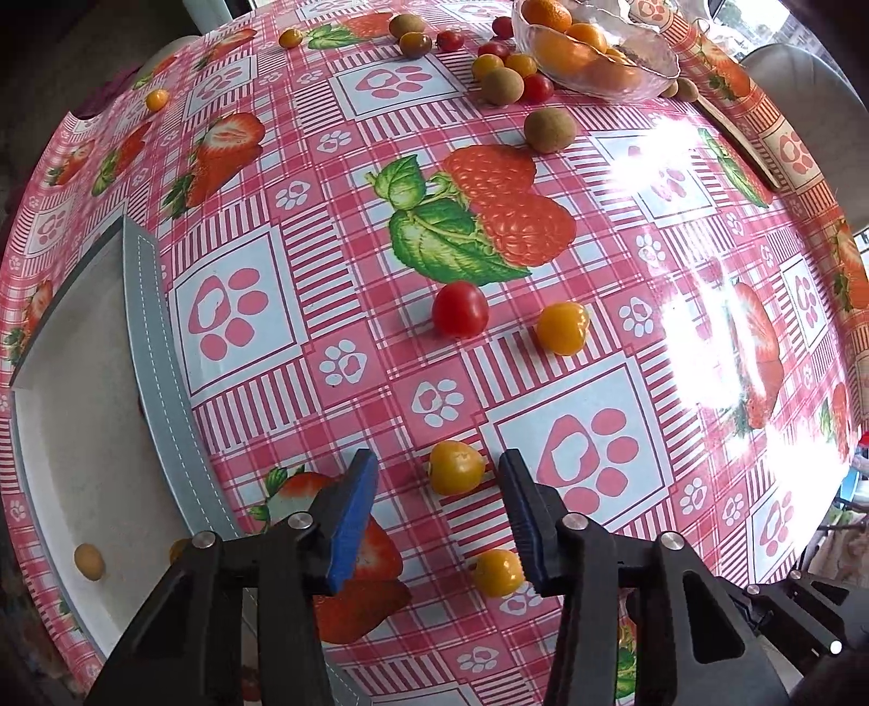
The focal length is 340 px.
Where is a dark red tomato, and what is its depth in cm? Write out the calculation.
Position in the image: (460, 310)
Edge pixels: (460, 281), (460, 338)
Span in pixels = 338 - 281 = 57 px
Actual span: about 2.1 cm
Distance from the camera = focal length * actual span / span in pixels = 340 * 2.1 / 57 = 12.5 cm
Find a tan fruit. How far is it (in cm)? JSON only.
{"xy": [550, 128], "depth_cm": 12.7}
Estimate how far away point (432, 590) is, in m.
0.12
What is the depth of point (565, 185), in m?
0.14
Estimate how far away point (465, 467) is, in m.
0.11
